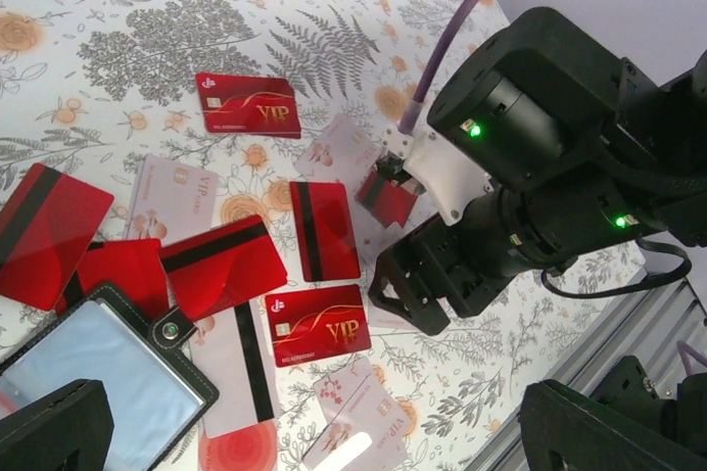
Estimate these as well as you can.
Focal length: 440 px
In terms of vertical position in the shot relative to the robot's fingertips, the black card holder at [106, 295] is further up.
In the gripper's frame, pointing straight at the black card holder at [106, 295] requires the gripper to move down.
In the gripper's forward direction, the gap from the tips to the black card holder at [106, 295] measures 6.4 in.
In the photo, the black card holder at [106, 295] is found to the left of the gripper.
